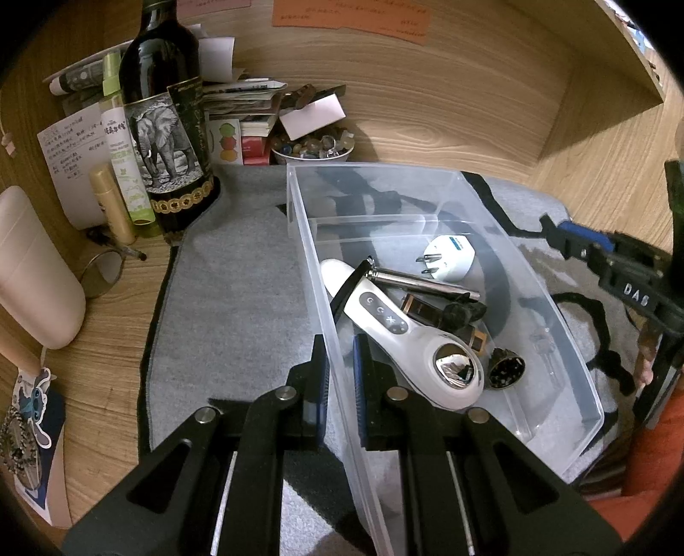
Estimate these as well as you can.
Q1. depth from camera for the white plug adapter at column 449, row 256
A rough figure will do.
A1. about 21 cm

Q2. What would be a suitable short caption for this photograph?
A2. Robotic gripper above a bin of small items

Q3. Depth check: which is nearer the camera, pixel column 154, row 273 or the dark bottle at column 164, row 124?
A3. the dark bottle at column 164, row 124

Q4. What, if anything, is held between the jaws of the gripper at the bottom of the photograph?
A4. The near wall of the clear plastic container lies between the open jaws, but they do not appear to be gripping anything firmly.

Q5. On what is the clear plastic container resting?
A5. A grey cloth with black markings

